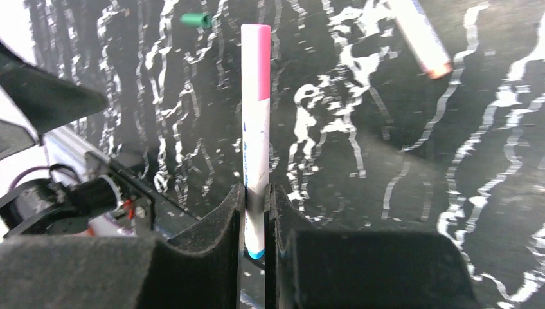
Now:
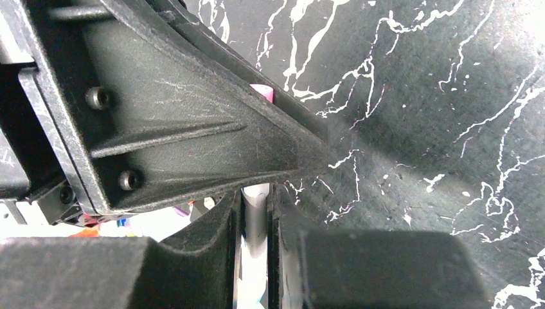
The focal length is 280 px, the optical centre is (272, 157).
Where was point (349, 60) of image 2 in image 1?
[179, 84]
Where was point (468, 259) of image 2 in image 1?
on the gripper
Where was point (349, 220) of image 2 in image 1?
[214, 188]
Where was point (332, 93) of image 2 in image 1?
[179, 107]
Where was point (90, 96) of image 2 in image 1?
out of view
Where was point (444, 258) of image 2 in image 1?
on the gripper
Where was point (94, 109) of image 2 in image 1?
out of view
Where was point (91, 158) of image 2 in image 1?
out of view
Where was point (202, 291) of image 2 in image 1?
on the gripper
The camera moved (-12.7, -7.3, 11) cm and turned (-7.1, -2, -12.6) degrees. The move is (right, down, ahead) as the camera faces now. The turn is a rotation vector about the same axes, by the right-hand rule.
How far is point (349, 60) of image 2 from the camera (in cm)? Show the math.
In image 1: (179, 84)
Lens distortion: small
With the camera's turn undone = (179, 84) rotated by (7.1, 2, 12.6) degrees = (208, 28)
Shift in x = 208 - 349 = -141 px
Pixels from centre = 208 - 272 = -64 px
Depth = (focal length * move right - pixels from centre * move ahead) / shift = (280 * (-12.7) - (-64) * 11) / (-141) = (-3556 - (-704)) / (-141) = -2852 / (-141) = 20.2 cm
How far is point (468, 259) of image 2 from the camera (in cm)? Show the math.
In image 1: it moves with the camera, so can't triangulate
Depth by eye ~ 3.2 cm
